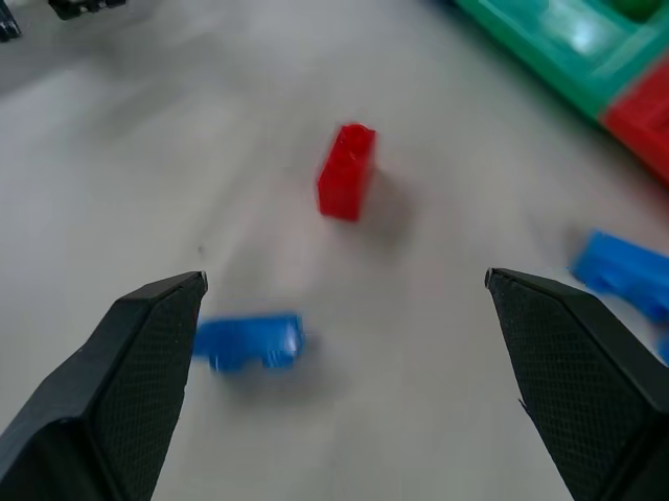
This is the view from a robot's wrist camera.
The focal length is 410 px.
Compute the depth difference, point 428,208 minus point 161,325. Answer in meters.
0.089 m.
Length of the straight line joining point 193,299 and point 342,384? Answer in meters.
0.058 m.
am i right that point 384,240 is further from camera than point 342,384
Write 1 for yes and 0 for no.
1
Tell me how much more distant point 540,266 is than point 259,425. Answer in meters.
0.022 m.
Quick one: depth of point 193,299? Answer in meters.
0.093 m.
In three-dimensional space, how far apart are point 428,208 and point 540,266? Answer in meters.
0.046 m.
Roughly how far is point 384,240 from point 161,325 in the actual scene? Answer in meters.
0.099 m.
